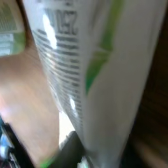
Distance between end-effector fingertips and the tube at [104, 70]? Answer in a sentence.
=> Right now, the tube at [104, 70] is 5.2 cm from the gripper tips.
